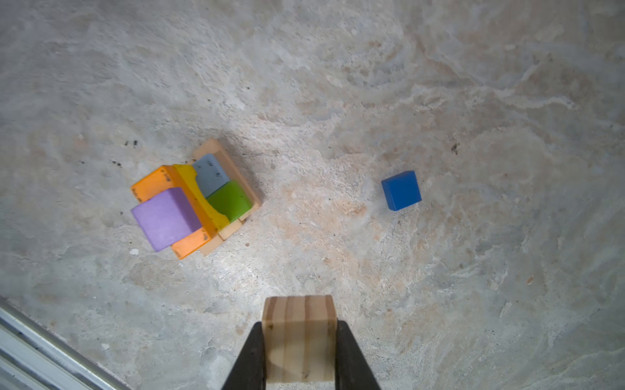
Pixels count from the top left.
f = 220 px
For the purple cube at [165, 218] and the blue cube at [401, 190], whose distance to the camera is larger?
The blue cube

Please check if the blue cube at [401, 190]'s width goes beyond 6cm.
Nope

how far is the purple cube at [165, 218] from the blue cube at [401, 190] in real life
8.0in

